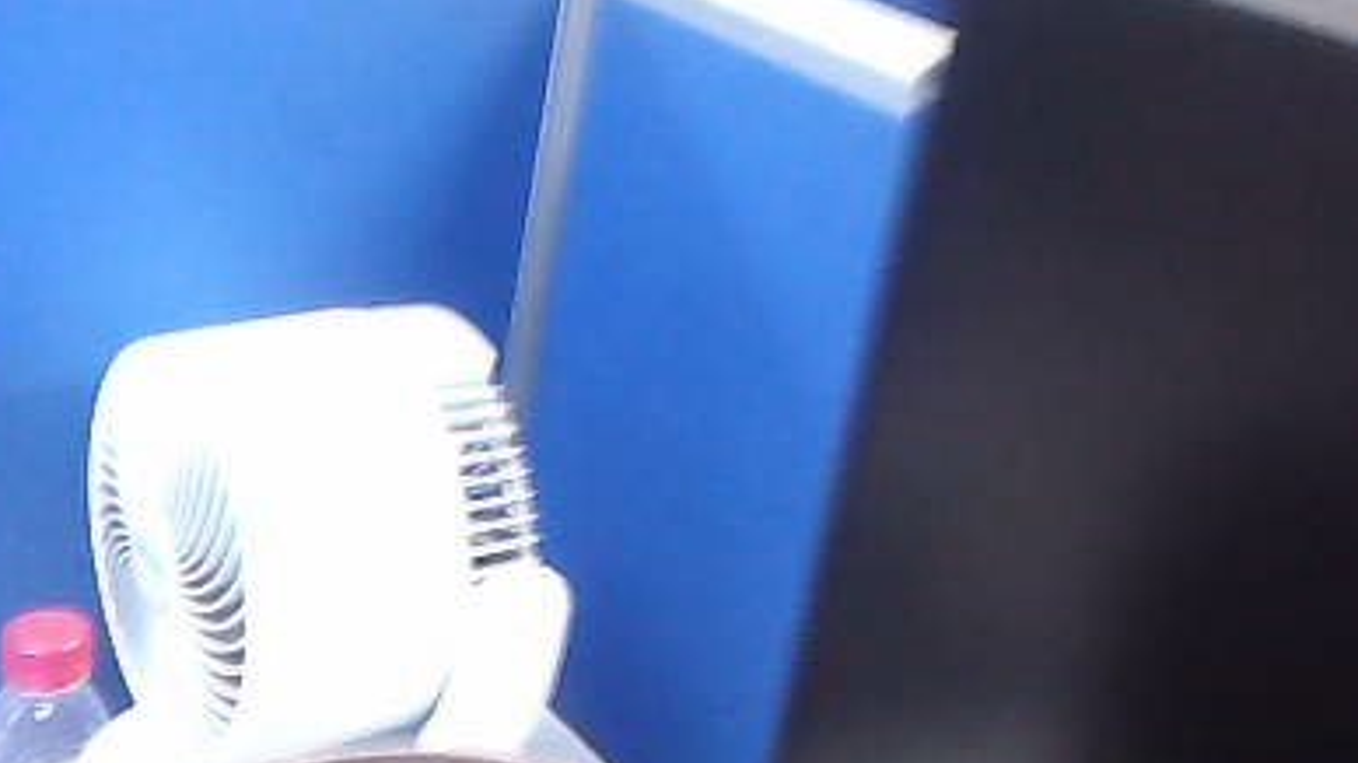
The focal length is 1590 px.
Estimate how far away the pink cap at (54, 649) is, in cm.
59.4
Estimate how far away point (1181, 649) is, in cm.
44.9
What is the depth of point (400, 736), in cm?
74.4
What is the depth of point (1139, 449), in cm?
44.6
